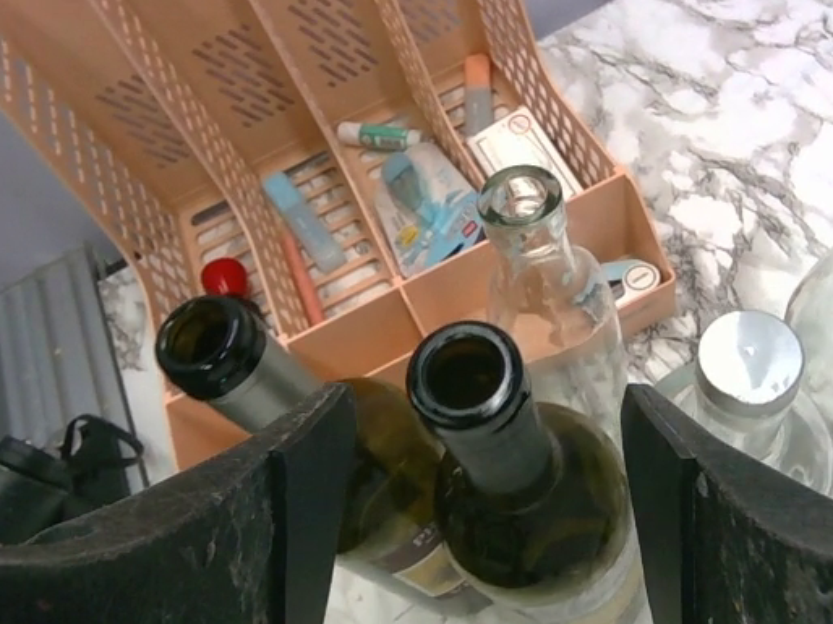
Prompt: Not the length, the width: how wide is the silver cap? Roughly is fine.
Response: 3 centimeters

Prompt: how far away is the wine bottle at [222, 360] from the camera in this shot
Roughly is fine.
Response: 19 centimeters

